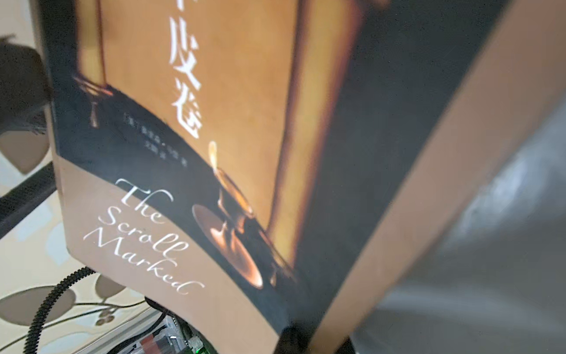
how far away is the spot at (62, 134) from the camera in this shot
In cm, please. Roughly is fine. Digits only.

12

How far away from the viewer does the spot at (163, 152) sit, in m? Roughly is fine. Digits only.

0.12

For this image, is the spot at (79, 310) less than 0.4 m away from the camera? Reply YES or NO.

NO

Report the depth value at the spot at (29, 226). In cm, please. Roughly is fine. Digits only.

45

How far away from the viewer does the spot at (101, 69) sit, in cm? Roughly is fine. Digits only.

11

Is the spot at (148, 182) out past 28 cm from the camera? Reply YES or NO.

NO

